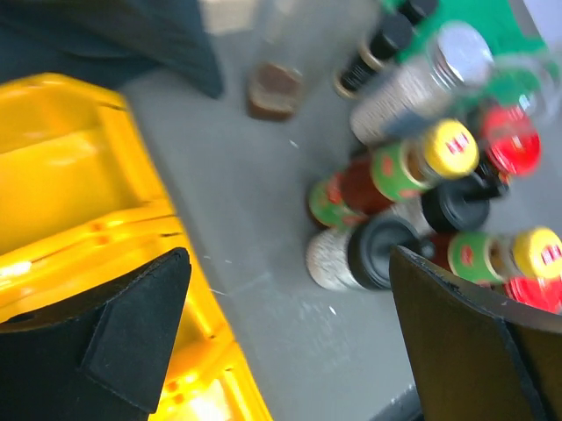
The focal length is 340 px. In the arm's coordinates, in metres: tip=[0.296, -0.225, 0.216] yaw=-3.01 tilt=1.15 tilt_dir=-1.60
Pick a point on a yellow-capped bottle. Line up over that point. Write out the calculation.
Yellow-capped bottle: at (405, 168)
Where the gripper would land: (221, 279)
Offset right in the image ≈ 0.098 m
Offset up in the image ≈ 0.068 m
Image right, in the arm's axes = (cos(yaw), sin(yaw)) = (cos(-3.01), sin(-3.01)) = (-0.991, -0.131)
Image up, in the arm's axes = (-sin(yaw), cos(yaw)) = (0.131, -0.991)
Move = offset right × image right + offset up × image up = 0.098 × (-0.991, -0.131) + 0.068 × (0.131, -0.991) = (-0.088, -0.080) m
Goal = tip + move = (0.296, -0.225) + (-0.088, -0.080) = (0.208, -0.305) m
Length of the move = √((-0.088)² + (-0.080)²) = 0.119 m
Already lined up (within 0.02 m)? 0.119 ≥ 0.02, so no
